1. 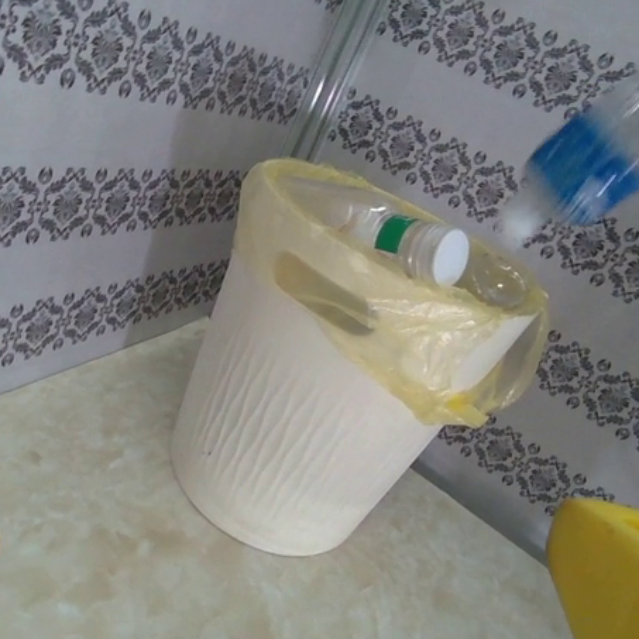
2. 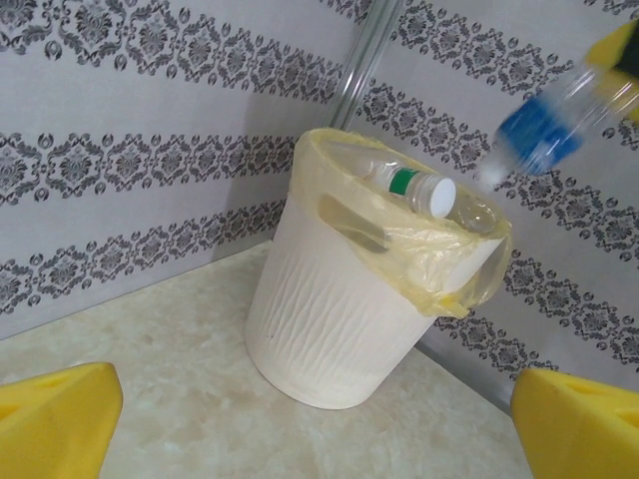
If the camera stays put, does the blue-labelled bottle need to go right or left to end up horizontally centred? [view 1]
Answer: left
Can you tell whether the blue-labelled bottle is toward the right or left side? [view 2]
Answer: right
